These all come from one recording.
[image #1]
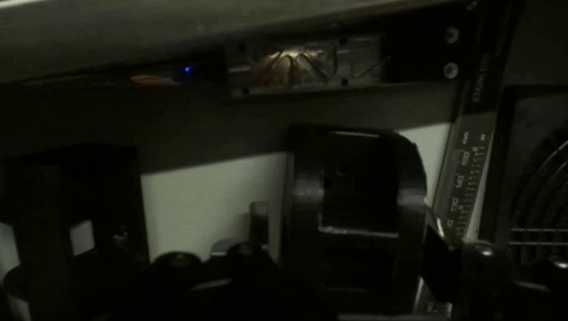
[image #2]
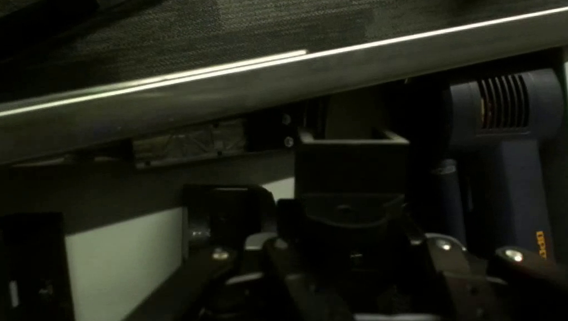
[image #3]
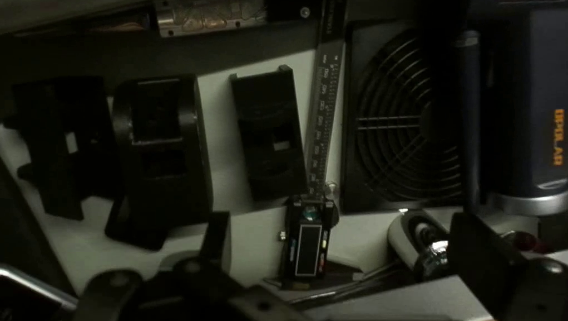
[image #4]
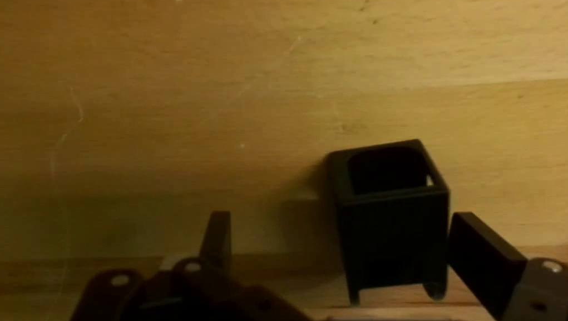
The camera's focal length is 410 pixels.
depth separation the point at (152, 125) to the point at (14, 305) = 6.5 centimetres
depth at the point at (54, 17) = 16.9 centimetres
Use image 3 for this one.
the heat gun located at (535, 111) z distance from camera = 23.1 centimetres
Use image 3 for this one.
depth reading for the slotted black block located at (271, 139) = 23.9 centimetres
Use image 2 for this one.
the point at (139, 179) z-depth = 21.8 centimetres
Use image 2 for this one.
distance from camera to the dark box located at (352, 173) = 15.3 centimetres
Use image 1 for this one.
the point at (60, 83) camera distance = 15.4 centimetres
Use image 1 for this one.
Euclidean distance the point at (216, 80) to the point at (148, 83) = 2.7 centimetres
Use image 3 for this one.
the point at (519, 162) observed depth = 24.3 centimetres
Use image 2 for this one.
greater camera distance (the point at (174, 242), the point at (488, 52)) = the point at (174, 242)
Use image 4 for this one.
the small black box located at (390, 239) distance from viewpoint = 16.9 centimetres
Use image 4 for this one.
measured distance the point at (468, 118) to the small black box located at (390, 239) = 6.9 centimetres
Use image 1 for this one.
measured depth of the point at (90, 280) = 16.8 centimetres
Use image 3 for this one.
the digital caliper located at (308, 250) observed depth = 28.6 centimetres
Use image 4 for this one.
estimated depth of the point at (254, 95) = 18.5 centimetres
